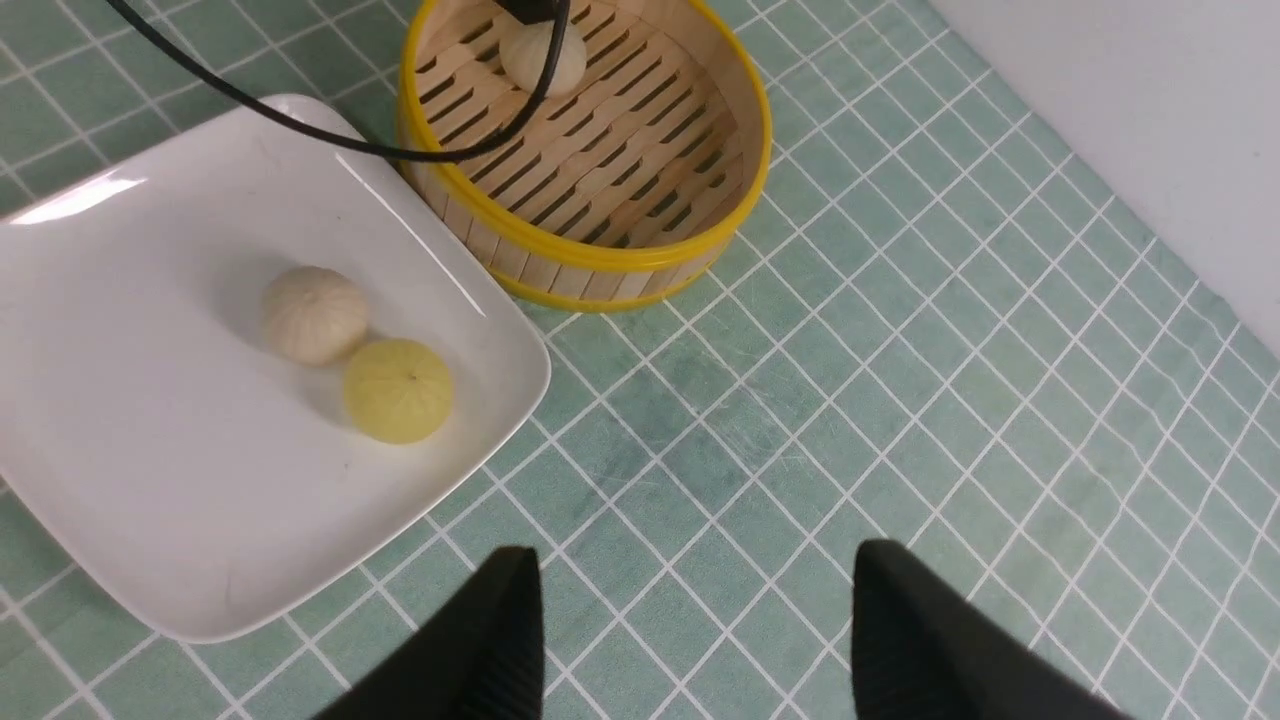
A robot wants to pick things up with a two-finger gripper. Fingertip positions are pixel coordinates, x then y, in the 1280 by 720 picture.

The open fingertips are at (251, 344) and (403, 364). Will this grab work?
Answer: No

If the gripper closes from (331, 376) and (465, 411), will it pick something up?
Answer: Yes

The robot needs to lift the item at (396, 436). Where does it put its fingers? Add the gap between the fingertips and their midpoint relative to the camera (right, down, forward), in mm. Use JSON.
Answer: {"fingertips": [[322, 388], [469, 411]], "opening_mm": 75, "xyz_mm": [-137, 13, 478]}

